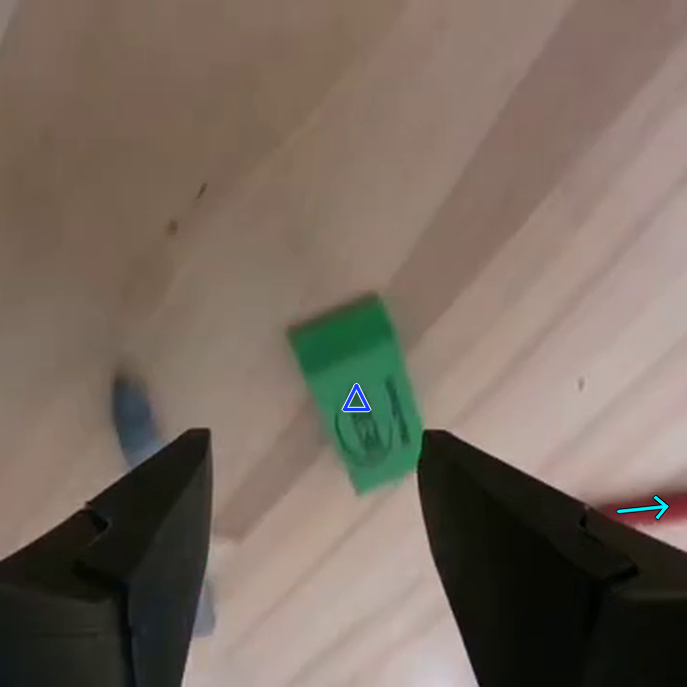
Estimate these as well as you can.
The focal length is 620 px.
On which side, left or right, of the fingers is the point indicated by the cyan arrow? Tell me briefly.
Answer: Right for the point indicated by the cyan arrow.
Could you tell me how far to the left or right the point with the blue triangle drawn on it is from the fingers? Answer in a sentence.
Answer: It comes to 0.3 inches right.
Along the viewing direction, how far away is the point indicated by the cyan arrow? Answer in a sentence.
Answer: Its depth is about 7.6 inches.
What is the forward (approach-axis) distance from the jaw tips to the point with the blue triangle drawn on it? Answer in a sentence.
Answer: I'd say 0.9 inches.
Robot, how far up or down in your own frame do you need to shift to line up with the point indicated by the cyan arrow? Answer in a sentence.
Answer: Go 2.3 inches down.
